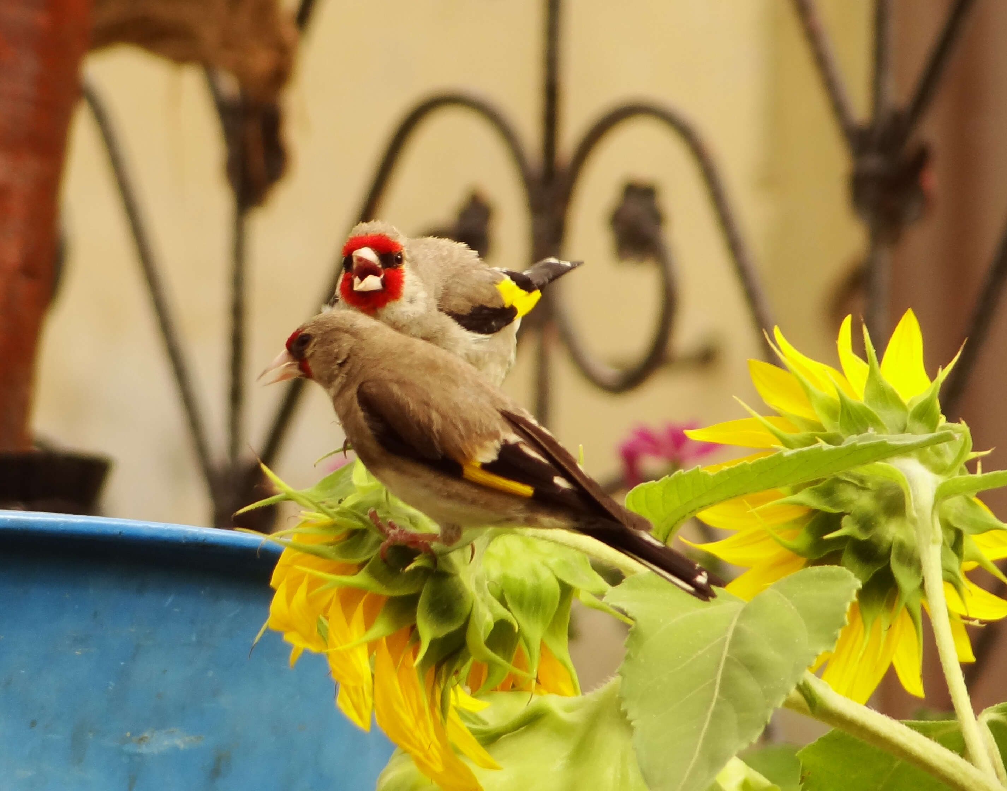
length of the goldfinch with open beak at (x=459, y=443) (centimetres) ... 12.6
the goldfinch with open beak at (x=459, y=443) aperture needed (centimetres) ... 4.6
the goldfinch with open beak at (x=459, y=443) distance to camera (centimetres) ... 43.6
